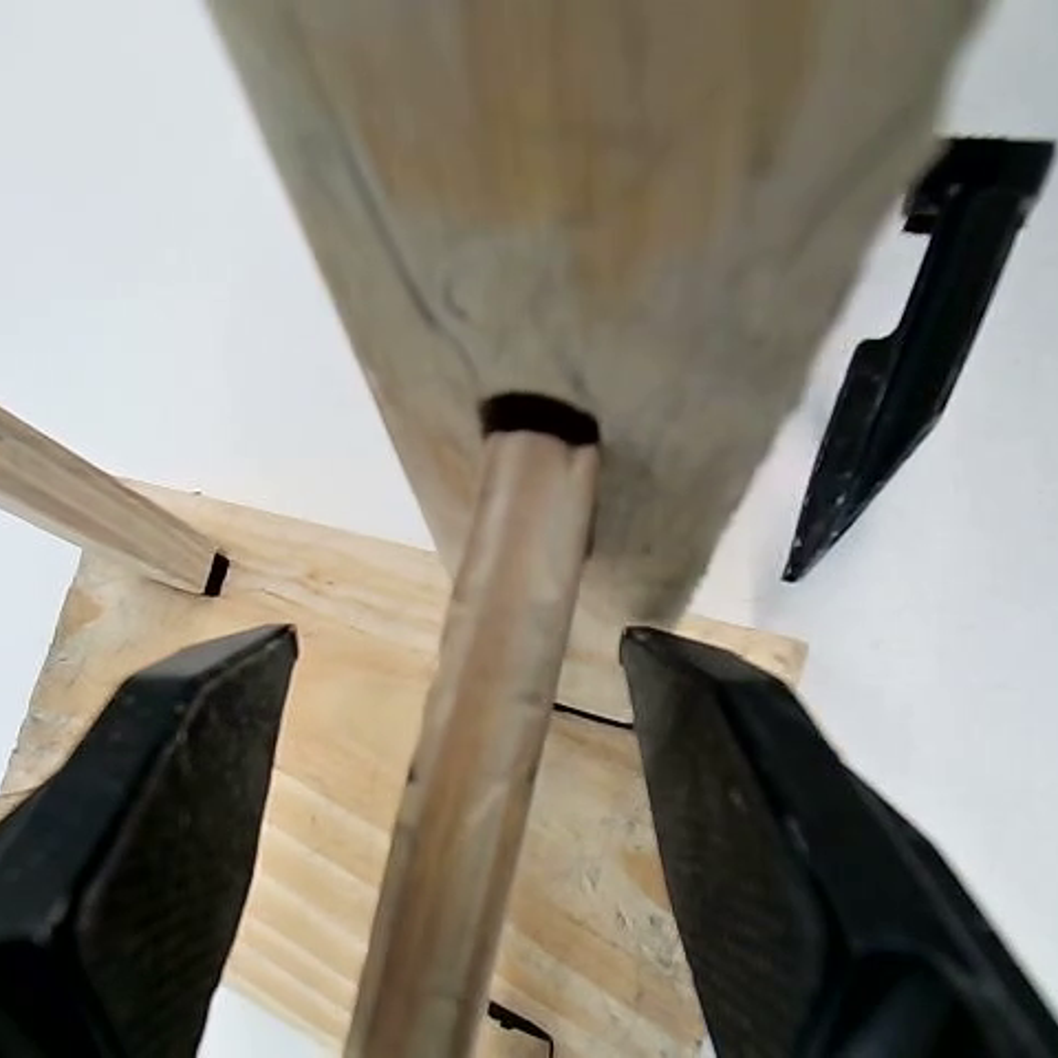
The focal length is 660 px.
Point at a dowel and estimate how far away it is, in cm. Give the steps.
Position in the image: (479, 662)
Opposite edges: (422, 721), (543, 747)
Apparent span = sqrt((543 - 422)^2 + (747 - 721)^2) = 124 px
Real span ≈ 1.2 cm
Depth = focal length * real span / apparent span = 660 * 1.2 / 124 = 6.4 cm
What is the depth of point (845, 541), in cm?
17.7
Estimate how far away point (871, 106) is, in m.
0.05
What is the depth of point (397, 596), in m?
0.20
